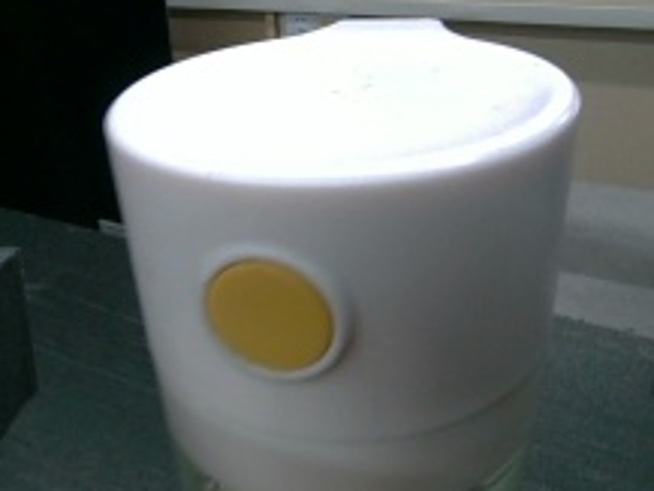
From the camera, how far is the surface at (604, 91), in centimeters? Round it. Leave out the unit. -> 136
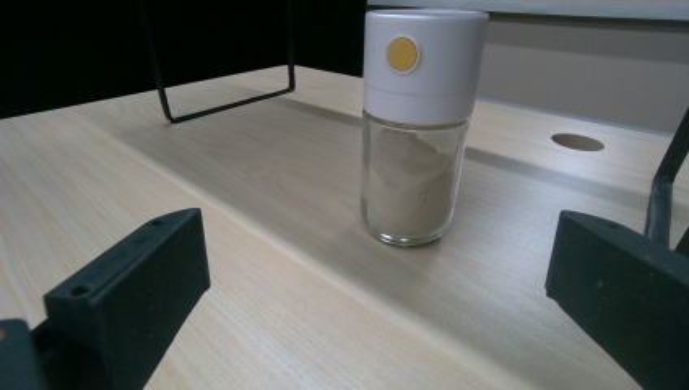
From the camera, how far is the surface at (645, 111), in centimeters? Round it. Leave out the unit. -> 126
